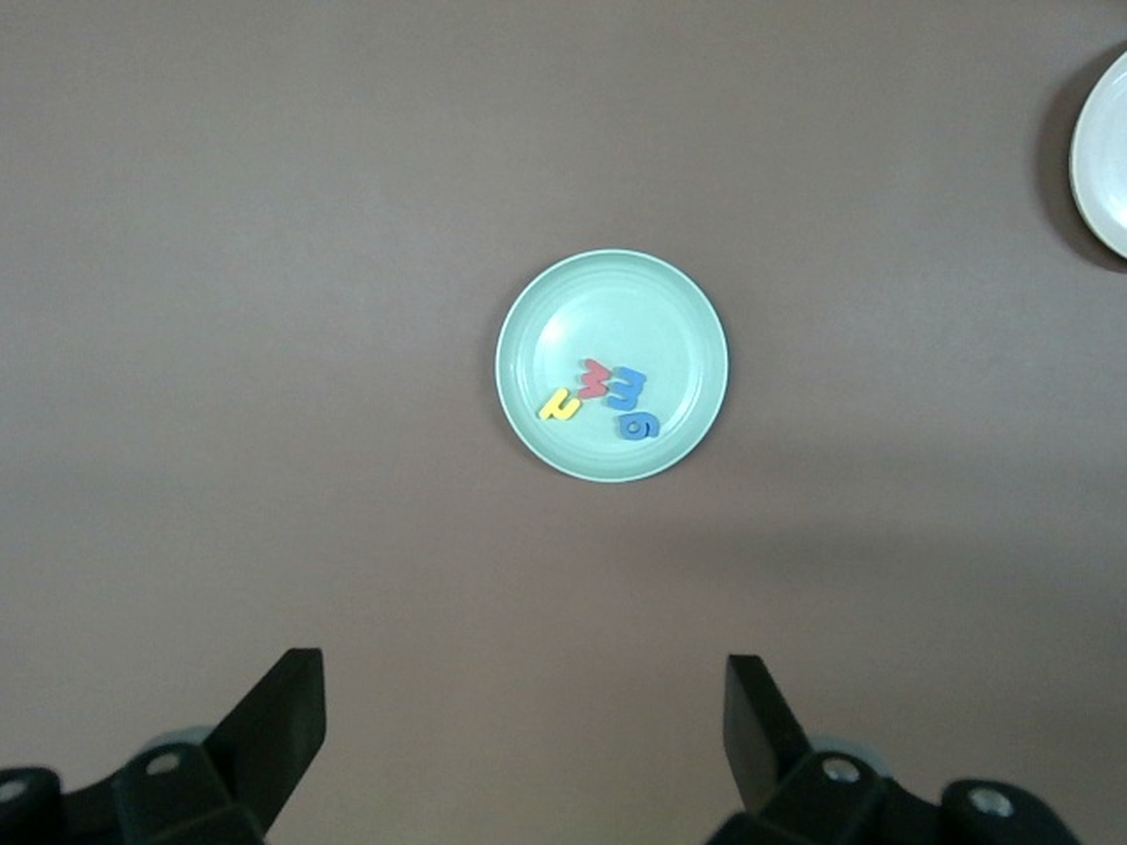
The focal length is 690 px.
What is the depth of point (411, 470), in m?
0.63
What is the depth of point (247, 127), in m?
0.60
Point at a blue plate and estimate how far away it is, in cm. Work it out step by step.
Location: (611, 351)
Edges: (611, 250), (611, 481)
Apparent size = 481 - 250 = 231 px
Actual size: about 19.9 cm
Distance = focal length * actual size / apparent size = 690 * 19.9 / 231 = 59.4 cm
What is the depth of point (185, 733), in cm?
66.1
